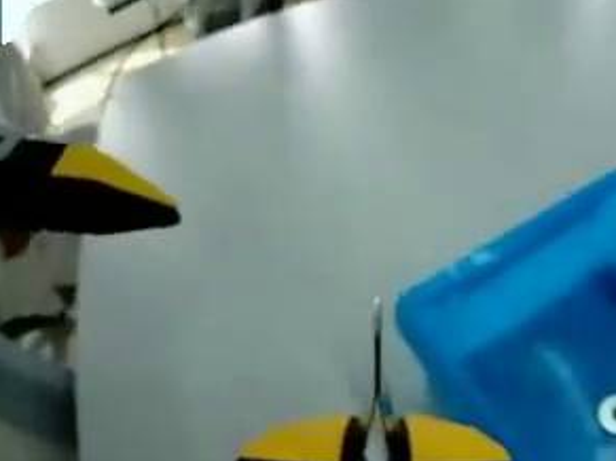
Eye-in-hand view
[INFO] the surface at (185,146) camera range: 385 mm
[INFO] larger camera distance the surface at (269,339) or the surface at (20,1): the surface at (20,1)
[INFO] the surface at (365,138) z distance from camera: 322 mm
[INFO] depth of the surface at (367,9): 567 mm
